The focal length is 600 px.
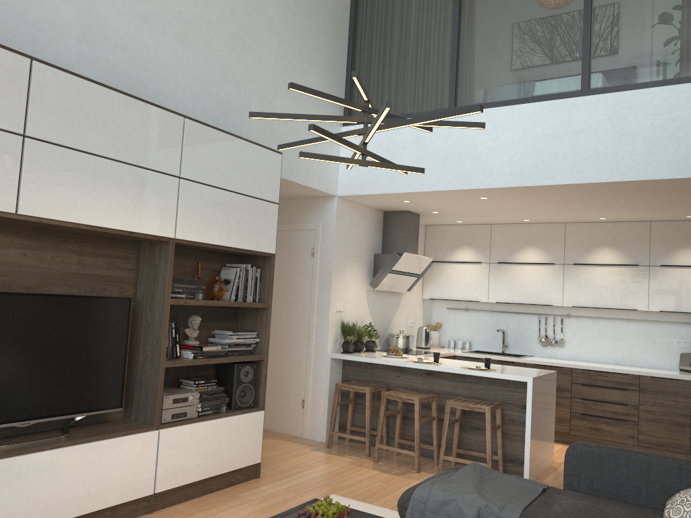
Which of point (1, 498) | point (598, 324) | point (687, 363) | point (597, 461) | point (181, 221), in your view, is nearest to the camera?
point (1, 498)

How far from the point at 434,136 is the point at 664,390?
3350 mm

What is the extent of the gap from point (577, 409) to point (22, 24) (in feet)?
19.3

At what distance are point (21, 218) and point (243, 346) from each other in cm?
191

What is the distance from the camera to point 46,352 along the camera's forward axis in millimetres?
3267

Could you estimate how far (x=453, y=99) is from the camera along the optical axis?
5.38 meters

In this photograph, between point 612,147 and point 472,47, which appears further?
point 472,47

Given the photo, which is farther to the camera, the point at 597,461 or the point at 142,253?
the point at 142,253

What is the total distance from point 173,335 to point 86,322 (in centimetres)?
59

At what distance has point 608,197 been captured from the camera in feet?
17.1

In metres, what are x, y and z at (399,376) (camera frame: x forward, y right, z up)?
(5.64, 0.51, -1.10)

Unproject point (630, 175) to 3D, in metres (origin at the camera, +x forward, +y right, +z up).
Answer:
(4.51, 2.15, 0.63)

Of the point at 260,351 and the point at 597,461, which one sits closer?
the point at 597,461

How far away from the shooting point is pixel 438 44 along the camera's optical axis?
554 cm

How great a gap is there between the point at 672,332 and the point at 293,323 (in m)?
4.02

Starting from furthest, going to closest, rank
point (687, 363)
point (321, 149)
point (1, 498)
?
point (687, 363) → point (321, 149) → point (1, 498)

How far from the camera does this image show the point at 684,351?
630 cm

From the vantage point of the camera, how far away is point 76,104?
125 inches

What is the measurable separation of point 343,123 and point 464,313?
3.04 metres

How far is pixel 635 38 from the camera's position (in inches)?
182

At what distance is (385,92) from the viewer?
5801 millimetres

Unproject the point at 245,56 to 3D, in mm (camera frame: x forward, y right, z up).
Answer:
(4795, -797, 1625)

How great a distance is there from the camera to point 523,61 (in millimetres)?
5088
